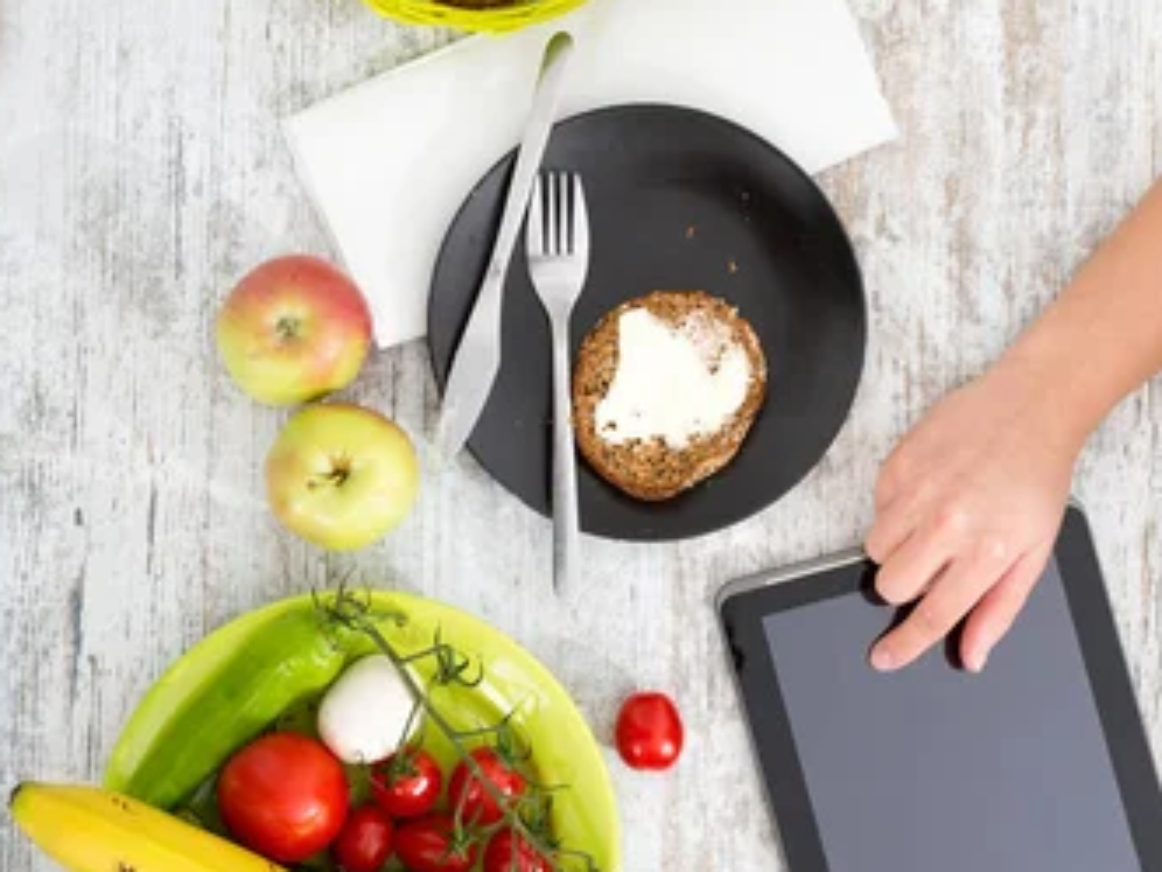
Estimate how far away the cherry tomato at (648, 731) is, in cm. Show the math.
Opposite edges: (648, 690), (648, 772)
Physical size across the view ≈ 4.9 cm
Size in the image = 772 - 690 = 82 px
Focal length ≈ 1870 px
Depth = focal length * physical size / size in the image = 1870 * 4.9 / 82 = 111.7 cm
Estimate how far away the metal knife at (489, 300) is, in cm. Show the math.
Opposite edges: (571, 37), (446, 458)
Physical size across the view ≈ 25.0 cm
Size in the image = sqrt((571 - 446)^2 + (458 - 37)^2) = 439 px
Depth = focal length * physical size / size in the image = 1870 * 25.0 / 439 = 106.5 cm
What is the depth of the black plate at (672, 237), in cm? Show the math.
Opposite edges: (427, 322), (867, 322)
Physical size across the view ≈ 25.7 cm
Size in the image = 867 - 427 = 440 px
Depth = focal length * physical size / size in the image = 1870 * 25.7 / 440 = 109.2 cm
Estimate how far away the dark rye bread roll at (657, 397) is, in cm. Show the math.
Opposite edges: (669, 291), (669, 501)
Physical size across the view ≈ 12.1 cm
Size in the image = 501 - 291 = 210 px
Depth = focal length * physical size / size in the image = 1870 * 12.1 / 210 = 107.7 cm
